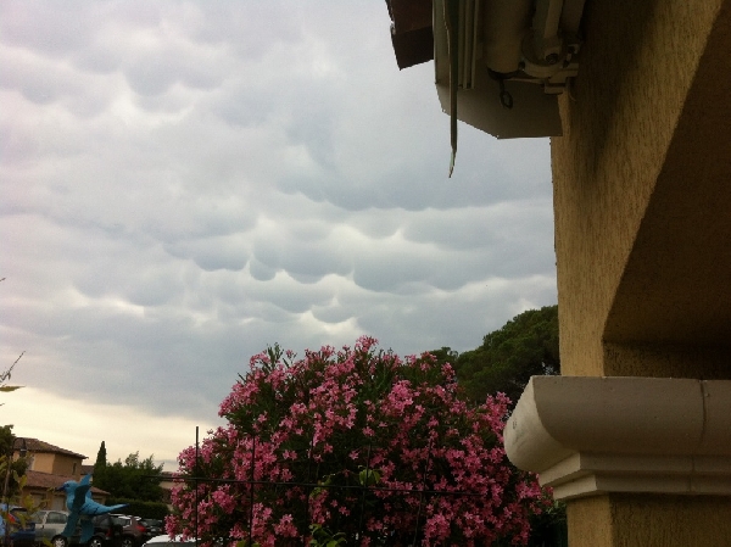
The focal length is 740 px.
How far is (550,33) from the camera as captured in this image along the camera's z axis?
1657mm

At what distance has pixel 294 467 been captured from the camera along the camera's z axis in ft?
18.5

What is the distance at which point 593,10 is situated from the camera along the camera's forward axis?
1706 millimetres

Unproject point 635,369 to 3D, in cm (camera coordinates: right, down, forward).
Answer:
(59, 21, 163)

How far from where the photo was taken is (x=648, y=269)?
1465 millimetres

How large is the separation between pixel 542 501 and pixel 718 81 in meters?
5.41

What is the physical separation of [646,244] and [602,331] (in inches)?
11.6

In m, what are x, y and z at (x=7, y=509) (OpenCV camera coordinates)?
(-1.26, 0.83, 2.61)

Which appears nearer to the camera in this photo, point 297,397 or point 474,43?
point 474,43

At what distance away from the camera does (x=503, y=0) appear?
5.17 feet

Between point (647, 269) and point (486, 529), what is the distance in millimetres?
4481

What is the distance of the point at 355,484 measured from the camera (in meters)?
5.43

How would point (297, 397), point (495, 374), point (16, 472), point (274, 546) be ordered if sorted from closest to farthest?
point (16, 472), point (274, 546), point (297, 397), point (495, 374)

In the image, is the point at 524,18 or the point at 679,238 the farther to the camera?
the point at 524,18

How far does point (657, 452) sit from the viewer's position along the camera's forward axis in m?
1.46

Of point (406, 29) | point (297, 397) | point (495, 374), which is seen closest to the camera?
point (406, 29)

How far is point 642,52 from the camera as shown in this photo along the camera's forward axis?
4.44 feet

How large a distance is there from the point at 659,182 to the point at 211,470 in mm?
5727

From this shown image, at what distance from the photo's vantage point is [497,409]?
607 cm

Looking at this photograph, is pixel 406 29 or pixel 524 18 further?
pixel 406 29

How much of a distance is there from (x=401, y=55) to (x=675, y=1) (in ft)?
4.10

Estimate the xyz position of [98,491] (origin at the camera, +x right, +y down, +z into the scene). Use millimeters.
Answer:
(-15096, 12311, 41906)

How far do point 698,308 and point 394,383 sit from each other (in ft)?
16.2
